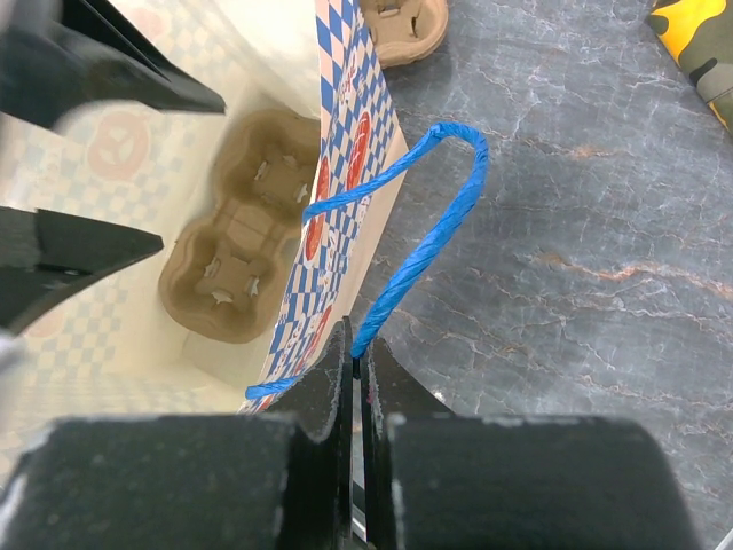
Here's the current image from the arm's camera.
pixel (115, 123) depth (meters) = 0.300
3D dist pixel (649, 418) to pixel (115, 123) (meters) = 0.470
pixel (136, 144) distance from lens (meters) = 0.323
pixel (669, 380) camera range (meters) = 0.370
pixel (136, 144) distance from pixel (464, 243) (meters) = 0.282
